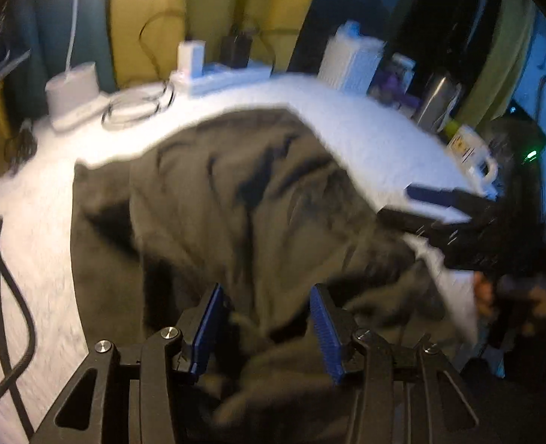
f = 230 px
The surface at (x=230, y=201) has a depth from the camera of one hundred fifty-eight millimetres.
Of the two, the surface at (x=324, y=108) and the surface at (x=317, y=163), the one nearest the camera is the surface at (x=317, y=163).
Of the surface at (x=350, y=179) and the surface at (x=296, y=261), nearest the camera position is the surface at (x=296, y=261).
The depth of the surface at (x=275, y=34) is three hundred thirty-nine millimetres.
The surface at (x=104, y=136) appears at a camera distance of two hundred twenty-one millimetres.
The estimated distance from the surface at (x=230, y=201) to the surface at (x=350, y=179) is one hundred forty millimetres.
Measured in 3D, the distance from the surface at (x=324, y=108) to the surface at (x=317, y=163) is two hundred three millimetres.
